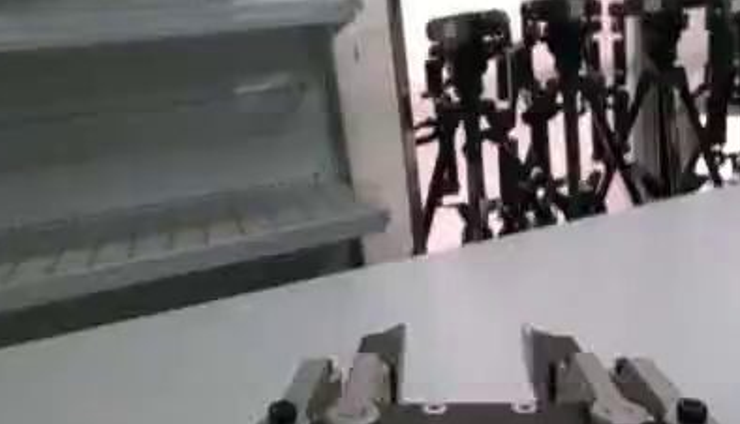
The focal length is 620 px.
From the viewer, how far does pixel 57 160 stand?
4.110ft

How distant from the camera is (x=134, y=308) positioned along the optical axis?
4.300 ft

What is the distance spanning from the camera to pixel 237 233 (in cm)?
106.6

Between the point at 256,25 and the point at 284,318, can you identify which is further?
the point at 256,25

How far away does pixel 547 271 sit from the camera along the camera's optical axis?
545 mm

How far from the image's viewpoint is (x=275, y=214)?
3.784ft

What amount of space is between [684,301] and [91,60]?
1.16 metres

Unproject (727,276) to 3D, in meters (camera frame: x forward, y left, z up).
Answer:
(0.475, -0.289, -0.053)

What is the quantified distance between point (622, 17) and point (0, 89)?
1364 mm

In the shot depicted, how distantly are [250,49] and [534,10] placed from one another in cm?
59.4

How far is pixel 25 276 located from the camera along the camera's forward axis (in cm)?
98.9

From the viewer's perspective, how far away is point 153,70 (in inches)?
49.96

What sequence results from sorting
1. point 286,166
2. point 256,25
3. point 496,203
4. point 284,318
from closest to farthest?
point 284,318 → point 256,25 → point 496,203 → point 286,166

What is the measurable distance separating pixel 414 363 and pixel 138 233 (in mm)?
849

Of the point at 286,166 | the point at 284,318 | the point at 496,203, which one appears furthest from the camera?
the point at 286,166

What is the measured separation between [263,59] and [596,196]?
2.610 ft

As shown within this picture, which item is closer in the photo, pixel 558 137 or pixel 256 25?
pixel 256 25

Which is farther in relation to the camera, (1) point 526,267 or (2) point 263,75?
(2) point 263,75

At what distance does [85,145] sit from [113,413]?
97.1cm

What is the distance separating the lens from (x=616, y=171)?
5.076ft

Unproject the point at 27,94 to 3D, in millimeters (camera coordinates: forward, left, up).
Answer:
(1219, 640, 222)

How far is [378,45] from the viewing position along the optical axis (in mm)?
987

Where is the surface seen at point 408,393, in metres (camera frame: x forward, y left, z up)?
(0.379, -0.024, -0.110)
